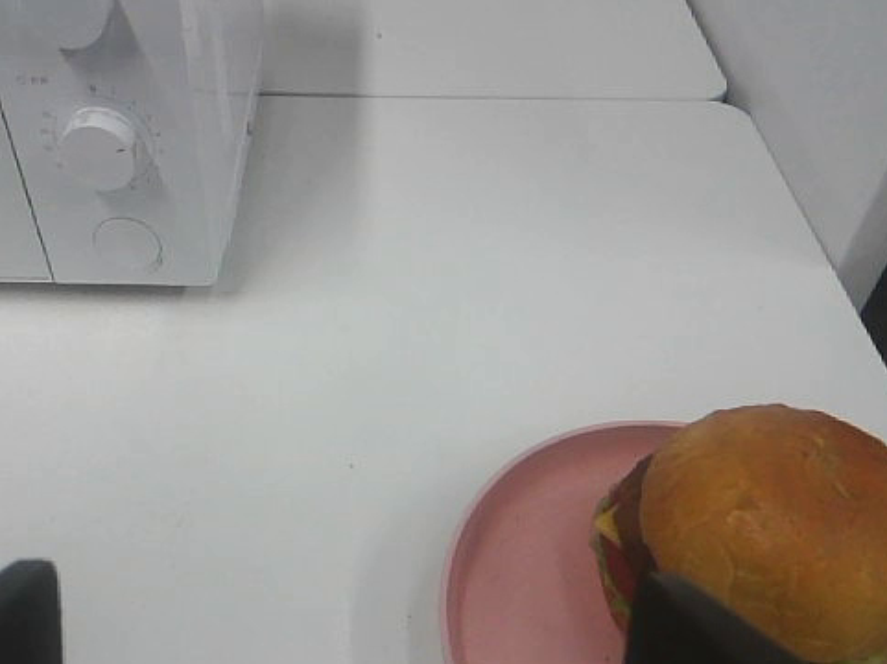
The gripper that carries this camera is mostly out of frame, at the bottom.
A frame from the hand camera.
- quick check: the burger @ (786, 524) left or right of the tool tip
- right
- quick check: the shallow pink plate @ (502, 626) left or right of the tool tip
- right
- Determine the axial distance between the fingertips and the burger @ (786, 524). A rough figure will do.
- 6in
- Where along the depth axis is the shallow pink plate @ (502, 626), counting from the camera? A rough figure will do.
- 14in
